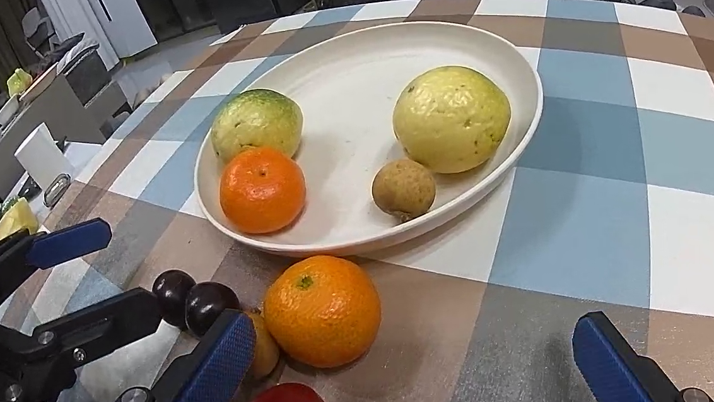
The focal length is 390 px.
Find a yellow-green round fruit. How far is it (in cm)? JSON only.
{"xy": [450, 115], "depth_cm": 14.7}
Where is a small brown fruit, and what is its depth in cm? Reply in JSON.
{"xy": [401, 187], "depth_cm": 15.2}
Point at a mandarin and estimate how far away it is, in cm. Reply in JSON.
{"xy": [261, 181], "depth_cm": 16.0}
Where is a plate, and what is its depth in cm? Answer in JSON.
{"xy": [345, 81], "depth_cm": 25.7}
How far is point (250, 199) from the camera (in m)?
0.157
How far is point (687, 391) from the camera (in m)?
0.062
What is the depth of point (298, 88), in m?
0.257
